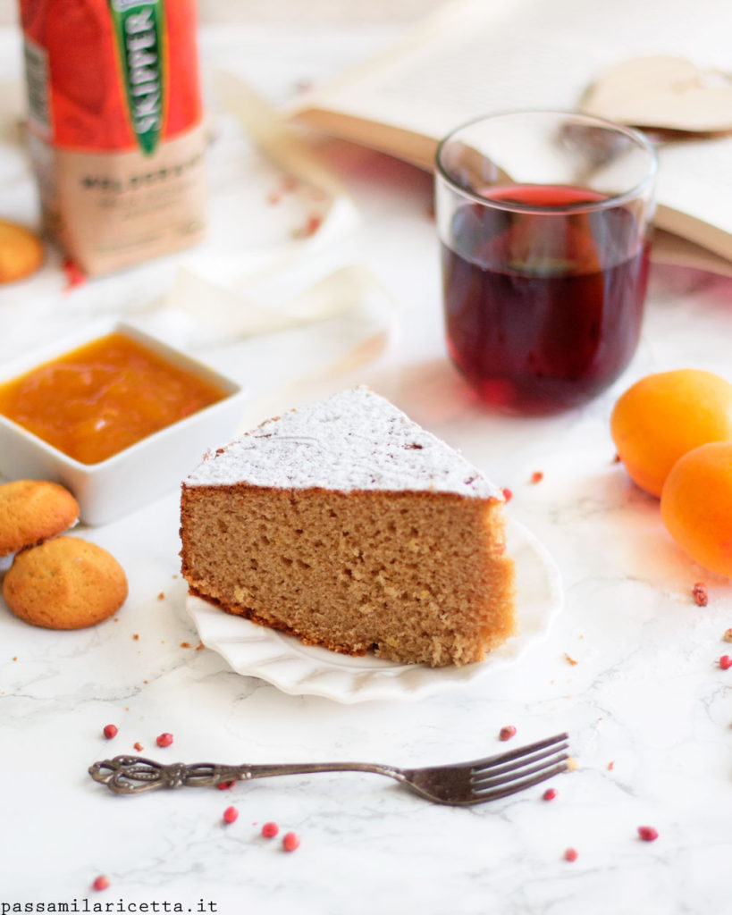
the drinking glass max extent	11 cm
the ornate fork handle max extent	9 cm
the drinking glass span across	8 cm
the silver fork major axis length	14 cm
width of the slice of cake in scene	8 cm
